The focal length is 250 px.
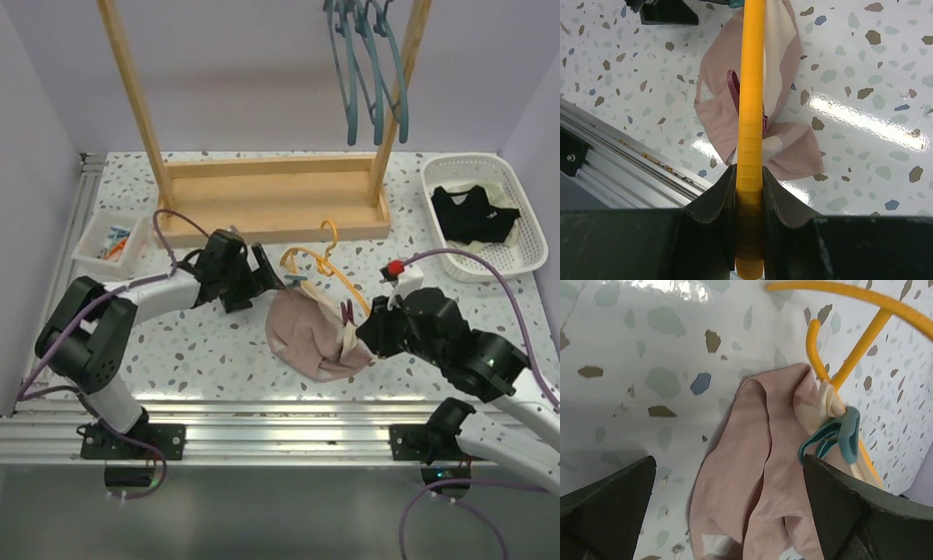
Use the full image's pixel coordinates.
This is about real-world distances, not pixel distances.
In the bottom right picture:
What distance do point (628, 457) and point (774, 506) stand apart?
14.7 centimetres

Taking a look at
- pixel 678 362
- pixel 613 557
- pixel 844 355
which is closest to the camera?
pixel 613 557

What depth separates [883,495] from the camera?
8.7 cm

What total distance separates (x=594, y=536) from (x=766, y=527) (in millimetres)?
209

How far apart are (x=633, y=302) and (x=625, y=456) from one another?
0.273 feet

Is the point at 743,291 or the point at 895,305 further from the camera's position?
the point at 743,291

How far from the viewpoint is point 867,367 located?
275mm

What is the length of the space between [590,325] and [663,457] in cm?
8.5

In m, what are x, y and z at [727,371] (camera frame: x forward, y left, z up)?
(0.165, 0.013, 0.032)

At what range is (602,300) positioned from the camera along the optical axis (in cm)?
11.0

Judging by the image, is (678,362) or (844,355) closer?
(678,362)

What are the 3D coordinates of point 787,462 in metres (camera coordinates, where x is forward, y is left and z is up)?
(0.247, -0.040, -0.042)

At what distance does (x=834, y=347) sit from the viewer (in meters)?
0.225

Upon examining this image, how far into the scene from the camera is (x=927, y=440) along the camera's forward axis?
1.854 feet

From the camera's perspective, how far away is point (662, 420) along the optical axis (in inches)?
5.92

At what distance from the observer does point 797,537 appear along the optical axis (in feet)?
0.832

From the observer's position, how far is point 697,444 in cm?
17.3
